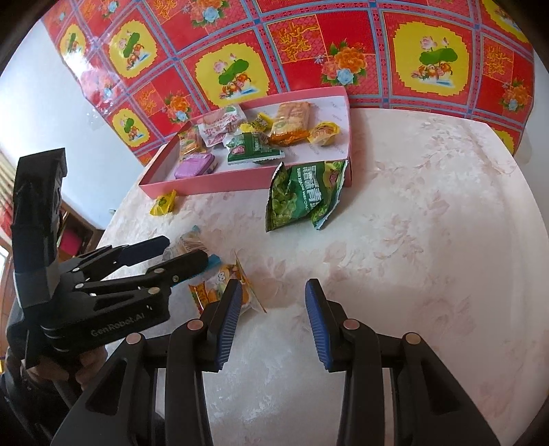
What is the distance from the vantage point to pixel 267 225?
0.557ft

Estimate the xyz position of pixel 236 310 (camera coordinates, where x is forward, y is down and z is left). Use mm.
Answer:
(101, 41, 19)

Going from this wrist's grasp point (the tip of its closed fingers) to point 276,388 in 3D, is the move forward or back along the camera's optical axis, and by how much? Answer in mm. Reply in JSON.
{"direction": "back", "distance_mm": 22}

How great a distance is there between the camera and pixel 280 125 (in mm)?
223

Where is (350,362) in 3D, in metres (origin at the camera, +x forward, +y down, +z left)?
(0.060, 0.046, -0.026)

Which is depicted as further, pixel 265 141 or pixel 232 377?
pixel 265 141

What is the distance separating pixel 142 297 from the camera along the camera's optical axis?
0.090 metres

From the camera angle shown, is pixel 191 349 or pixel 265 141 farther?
pixel 265 141

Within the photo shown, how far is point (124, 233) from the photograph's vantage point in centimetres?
25.6

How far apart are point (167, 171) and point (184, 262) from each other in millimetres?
223

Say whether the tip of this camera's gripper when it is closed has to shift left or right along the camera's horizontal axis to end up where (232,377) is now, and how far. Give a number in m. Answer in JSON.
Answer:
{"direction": "left", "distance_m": 0.030}

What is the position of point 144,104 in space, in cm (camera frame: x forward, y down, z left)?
(30.0, -24.6, 25.5)

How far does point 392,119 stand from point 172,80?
34.4cm

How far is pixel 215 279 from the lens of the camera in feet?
0.466

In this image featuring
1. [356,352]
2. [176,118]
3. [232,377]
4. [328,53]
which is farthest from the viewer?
[176,118]

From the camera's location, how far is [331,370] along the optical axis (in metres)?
0.063

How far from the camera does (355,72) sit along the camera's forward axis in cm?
20.5

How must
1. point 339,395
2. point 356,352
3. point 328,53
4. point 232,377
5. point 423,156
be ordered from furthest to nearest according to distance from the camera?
point 328,53
point 423,156
point 232,377
point 339,395
point 356,352

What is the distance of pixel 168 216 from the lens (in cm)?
23.5

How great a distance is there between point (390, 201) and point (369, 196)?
19mm

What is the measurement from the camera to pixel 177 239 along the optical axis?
20.7cm

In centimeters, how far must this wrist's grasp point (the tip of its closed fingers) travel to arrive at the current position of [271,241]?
4.9

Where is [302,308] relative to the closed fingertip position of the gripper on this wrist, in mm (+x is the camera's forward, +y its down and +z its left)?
(4, 16, -17)

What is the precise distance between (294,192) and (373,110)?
203 mm

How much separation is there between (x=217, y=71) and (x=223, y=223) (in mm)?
240

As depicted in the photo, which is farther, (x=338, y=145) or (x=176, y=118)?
(x=176, y=118)

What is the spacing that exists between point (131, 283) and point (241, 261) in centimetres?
8.8
